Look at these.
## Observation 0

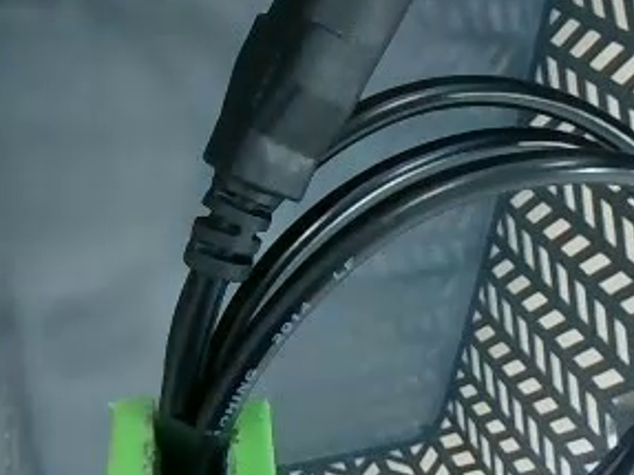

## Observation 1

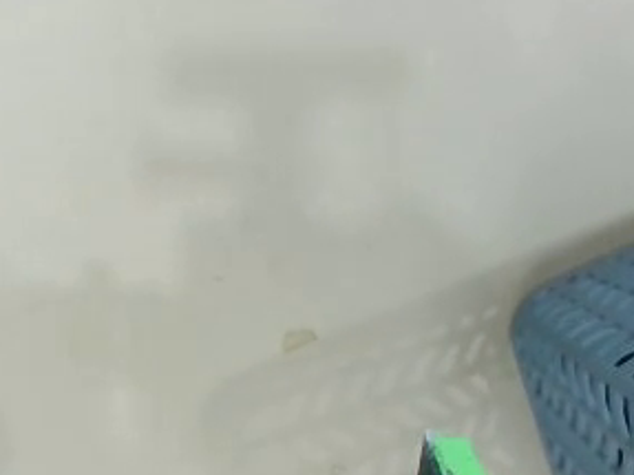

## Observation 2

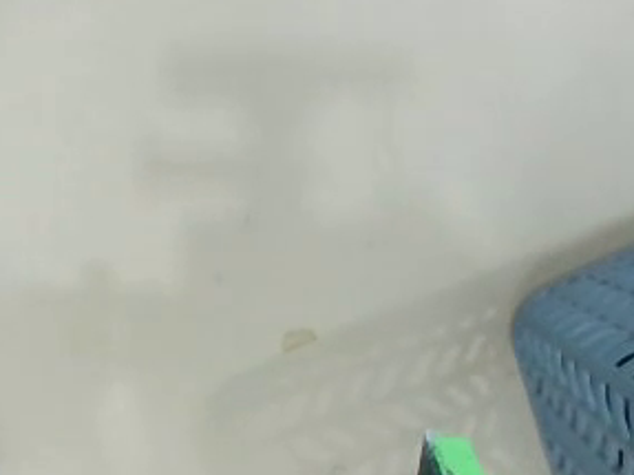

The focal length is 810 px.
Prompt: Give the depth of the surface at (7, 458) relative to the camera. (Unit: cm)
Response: It's 28.1 cm away.

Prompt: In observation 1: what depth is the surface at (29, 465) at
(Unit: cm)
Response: 28.3 cm from the camera.

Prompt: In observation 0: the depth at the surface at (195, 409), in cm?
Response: It's about 13.3 cm away.

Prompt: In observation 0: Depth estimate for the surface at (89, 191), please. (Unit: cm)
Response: It's about 28.5 cm away.

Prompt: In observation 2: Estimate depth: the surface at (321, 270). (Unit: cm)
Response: 29.1 cm, roughly.

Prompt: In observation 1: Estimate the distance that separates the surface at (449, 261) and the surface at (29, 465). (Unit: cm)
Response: Estimated: 17.4 cm.

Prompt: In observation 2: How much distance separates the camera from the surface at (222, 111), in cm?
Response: Its depth is about 27.8 cm.

